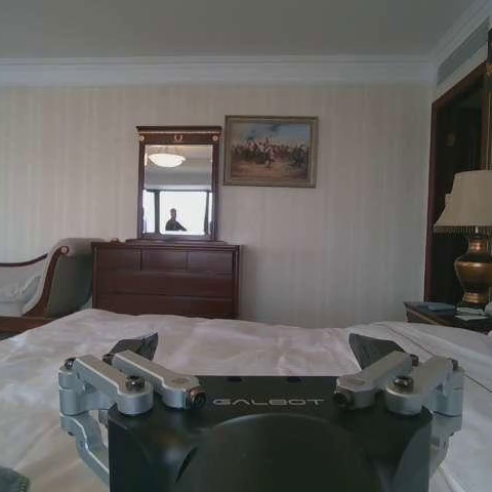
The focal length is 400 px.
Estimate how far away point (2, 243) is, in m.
3.702
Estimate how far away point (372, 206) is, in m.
3.446
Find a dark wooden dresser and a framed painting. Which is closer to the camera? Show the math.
Dark wooden dresser: pixel (142, 277), depth ≈ 313.0 cm
Framed painting: pixel (271, 151), depth ≈ 350.1 cm
Compare the depths: 313.0 < 350.1
Closer: dark wooden dresser
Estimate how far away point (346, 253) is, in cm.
347.6
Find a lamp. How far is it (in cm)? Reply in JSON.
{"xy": [480, 205], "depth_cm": 202.2}
